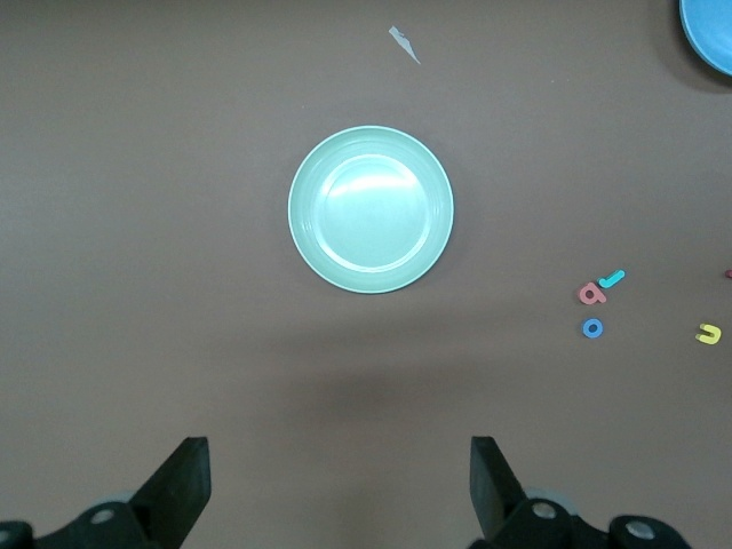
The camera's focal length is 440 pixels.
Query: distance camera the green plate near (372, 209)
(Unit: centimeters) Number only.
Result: 54.7
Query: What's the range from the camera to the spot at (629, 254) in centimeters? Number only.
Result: 55.0
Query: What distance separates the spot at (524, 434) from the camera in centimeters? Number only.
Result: 58.3
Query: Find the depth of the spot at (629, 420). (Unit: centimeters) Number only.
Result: 57.7
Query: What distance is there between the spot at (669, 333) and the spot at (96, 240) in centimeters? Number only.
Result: 74.4
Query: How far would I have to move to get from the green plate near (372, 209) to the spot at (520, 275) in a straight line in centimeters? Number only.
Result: 20.4
